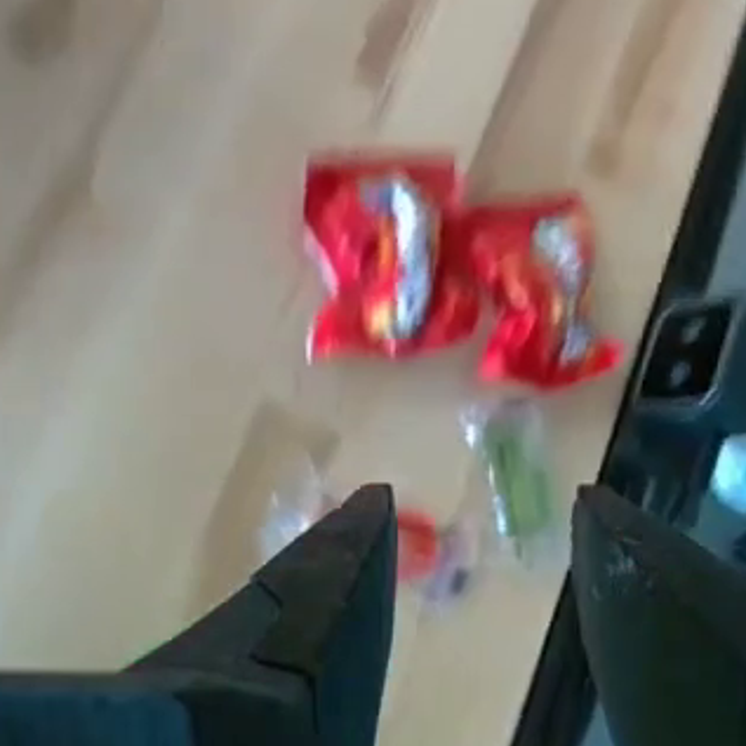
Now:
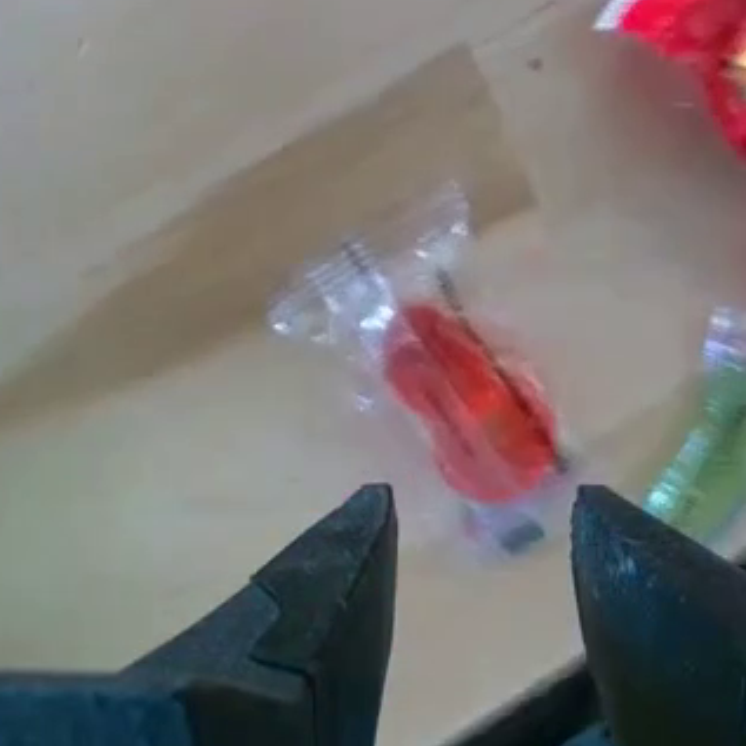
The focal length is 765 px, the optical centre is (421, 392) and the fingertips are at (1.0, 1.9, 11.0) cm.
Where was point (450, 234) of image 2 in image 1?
[312, 473]
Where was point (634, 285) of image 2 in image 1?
[412, 437]
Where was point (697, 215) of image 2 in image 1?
[415, 387]
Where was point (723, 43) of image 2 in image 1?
[360, 328]
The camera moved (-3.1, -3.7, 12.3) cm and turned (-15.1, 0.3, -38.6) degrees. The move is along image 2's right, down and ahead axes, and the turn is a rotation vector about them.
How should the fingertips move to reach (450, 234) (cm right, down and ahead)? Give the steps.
Same point in image 1: (312, 473)
Lens distortion: small
With the camera's turn undone = (312, 473) rotated by (15.1, -0.3, 38.6) degrees = (345, 196)
Parallax in x = 345 − 450 = -105 px
Pixels from centre = 345 − 421 = -76 px
Depth = (focal length × move right − pixels from centre × move ahead) ÷ parallax = (765 × (-3.1) − (-76) × 12.3) ÷ (-105) = (-2371.5 − (-934.8)) ÷ (-105) = -1436.7 ÷ (-105) = 13.7 cm
Right of the camera = (x − centre x) × depth ÷ focal length = (450 − 421) × 13.7 ÷ 765 = 0.5 cm
Down from the camera = (y − centre y) × depth ÷ focal length = (234 − 392) × 13.7 ÷ 765 = -2.8 cm
Offset = (right, down, depth) − fingertips = (0.5, -2.8, 13.7) − (1.0, 1.9, 11.0) = (-0.5, -4.7, 2.7) cm
Between the fingers? no
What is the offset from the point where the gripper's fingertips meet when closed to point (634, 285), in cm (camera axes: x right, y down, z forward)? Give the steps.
Same point in image 1: (412, 437)
Lens distortion: small
With the camera's turn undone = (412, 437) rotated by (15.1, -0.3, 38.6) degrees = (448, 231)
Parallax in x = 448 − 634 = -186 px
Pixels from centre = 448 − 421 = 27 px
Depth = (focal length × move right − pixels from centre × move ahead) ÷ parallax = (765 × (-3.1) − 27 × 12.3) ÷ (-186) = (-2371.5 − 332.1) ÷ (-186) = -2703.6 ÷ (-186) = 14.5 cm
Right of the camera = (x − centre x) × depth ÷ focal length = (634 − 421) × 14.5 ÷ 765 = 4.0 cm
Down from the camera = (y − centre y) × depth ÷ focal length = (285 − 392) × 14.5 ÷ 765 = -2.0 cm
Offset = (right, down, depth) − fingertips = (4.0, -2.0, 14.5) − (1.0, 1.9, 11.0) = (3.0, -3.9, 3.5) cm
Between the fingers? no
